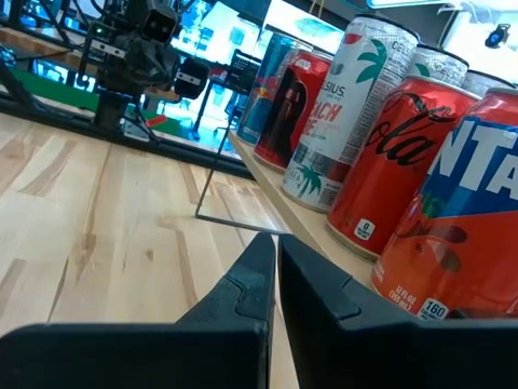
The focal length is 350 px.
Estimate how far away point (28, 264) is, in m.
0.315
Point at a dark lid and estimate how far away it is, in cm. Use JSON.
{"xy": [480, 74], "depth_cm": 29.8}
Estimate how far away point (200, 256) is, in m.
0.431
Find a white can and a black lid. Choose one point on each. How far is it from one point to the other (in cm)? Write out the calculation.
White can: pixel (437, 64), depth ≈ 27.5 cm
Black lid: pixel (425, 47), depth ≈ 28.1 cm
Gap in the image plane ≈ 1.7 cm
Depth gap = 28.1 − 27.5 = 0.6 cm
Distance = √(gap in the image plane² + depth gap²) = √(1.7² + 0.6²) = 1.8 cm
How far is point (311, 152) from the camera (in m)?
0.293
